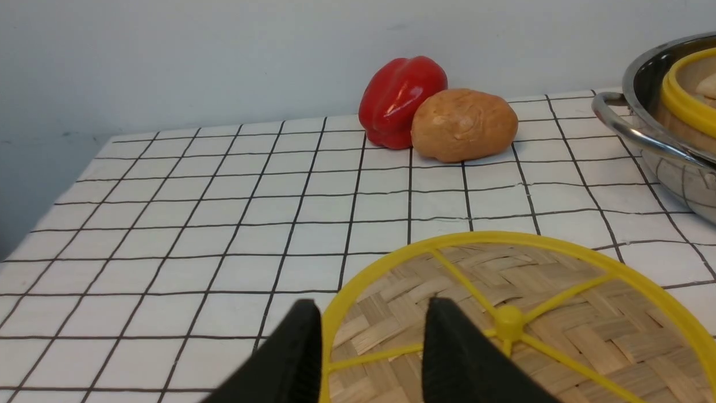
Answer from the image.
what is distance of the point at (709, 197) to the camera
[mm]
319 mm

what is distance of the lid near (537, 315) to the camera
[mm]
275 mm

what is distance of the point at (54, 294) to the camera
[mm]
364 mm

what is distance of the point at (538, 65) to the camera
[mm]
522 mm

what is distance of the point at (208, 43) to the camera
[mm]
514 mm

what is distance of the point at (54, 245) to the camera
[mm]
410 mm

